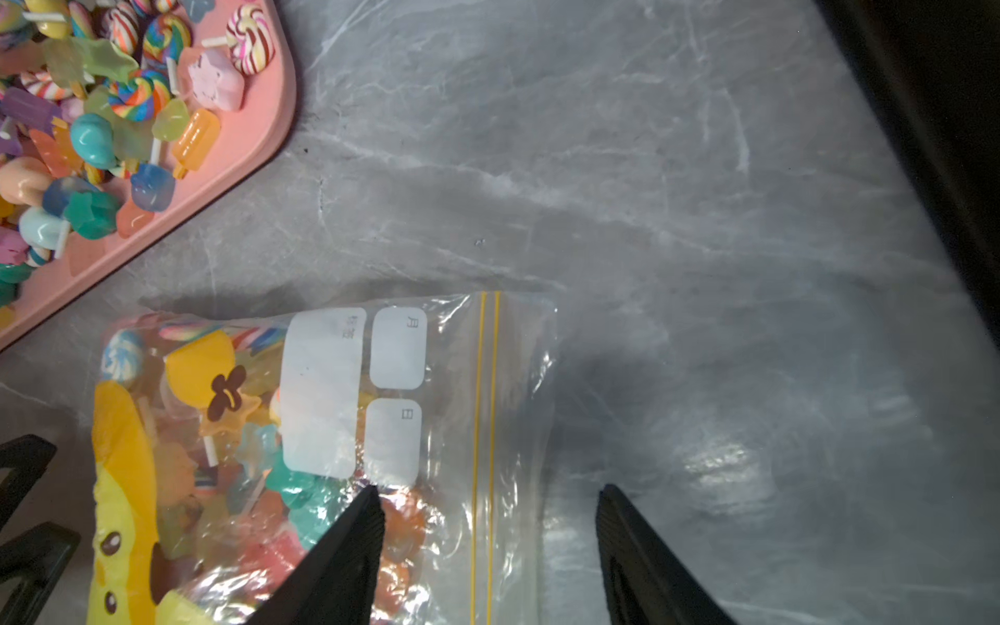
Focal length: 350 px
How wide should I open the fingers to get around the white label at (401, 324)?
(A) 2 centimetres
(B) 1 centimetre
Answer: (A)
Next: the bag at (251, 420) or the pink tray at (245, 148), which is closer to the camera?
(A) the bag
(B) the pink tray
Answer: (A)
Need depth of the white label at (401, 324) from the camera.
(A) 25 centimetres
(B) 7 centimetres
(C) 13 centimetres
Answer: (C)
